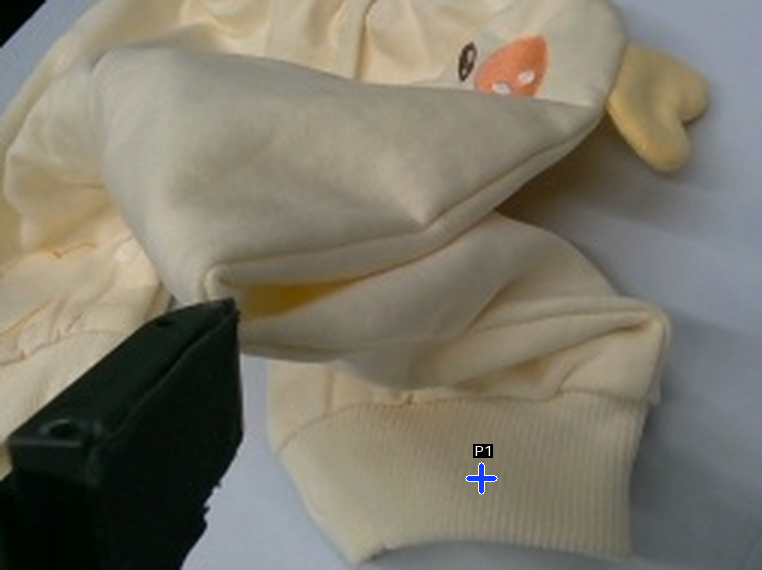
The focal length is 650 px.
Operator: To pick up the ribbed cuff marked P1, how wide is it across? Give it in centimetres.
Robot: 3.0
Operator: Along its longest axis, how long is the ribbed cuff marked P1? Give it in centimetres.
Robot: 7.9
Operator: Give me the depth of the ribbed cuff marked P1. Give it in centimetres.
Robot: 14.6
